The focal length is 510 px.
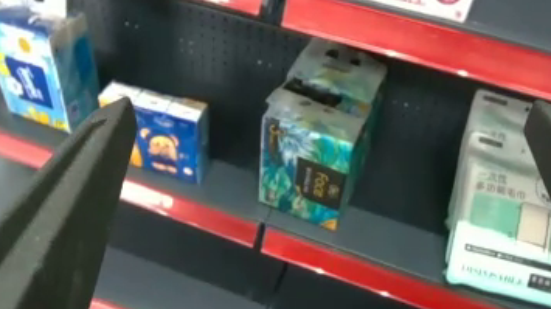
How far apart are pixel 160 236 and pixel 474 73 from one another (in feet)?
2.977

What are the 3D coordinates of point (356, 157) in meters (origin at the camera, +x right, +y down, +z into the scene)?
(0.118, 0.005, 0.739)

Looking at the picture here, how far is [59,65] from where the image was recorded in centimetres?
82.1

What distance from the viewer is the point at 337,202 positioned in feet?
2.464

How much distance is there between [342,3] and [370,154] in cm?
45.6

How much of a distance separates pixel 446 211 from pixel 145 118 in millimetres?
513

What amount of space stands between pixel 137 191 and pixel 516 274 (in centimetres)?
59.9

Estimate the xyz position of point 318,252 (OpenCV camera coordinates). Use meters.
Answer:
(0.067, 0.150, 0.779)

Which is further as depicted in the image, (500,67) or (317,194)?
(317,194)

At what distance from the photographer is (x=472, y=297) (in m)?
0.725

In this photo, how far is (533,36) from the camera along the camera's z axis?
47.0cm

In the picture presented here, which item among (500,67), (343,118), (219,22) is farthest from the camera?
(219,22)

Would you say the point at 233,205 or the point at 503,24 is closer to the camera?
the point at 503,24

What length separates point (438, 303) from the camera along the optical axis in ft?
2.422

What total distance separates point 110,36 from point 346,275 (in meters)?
0.655

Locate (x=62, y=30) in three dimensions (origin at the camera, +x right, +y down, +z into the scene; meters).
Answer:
(-0.334, -0.195, 0.803)

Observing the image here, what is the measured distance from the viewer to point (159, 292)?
1126mm

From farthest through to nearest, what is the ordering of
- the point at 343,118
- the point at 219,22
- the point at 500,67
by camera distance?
the point at 219,22, the point at 343,118, the point at 500,67

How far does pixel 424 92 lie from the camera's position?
34.83 inches

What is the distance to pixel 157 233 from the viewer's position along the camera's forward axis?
4.000ft

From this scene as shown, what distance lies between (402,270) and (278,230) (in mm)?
197

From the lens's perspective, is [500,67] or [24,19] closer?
[500,67]

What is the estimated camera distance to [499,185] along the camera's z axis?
2.505ft
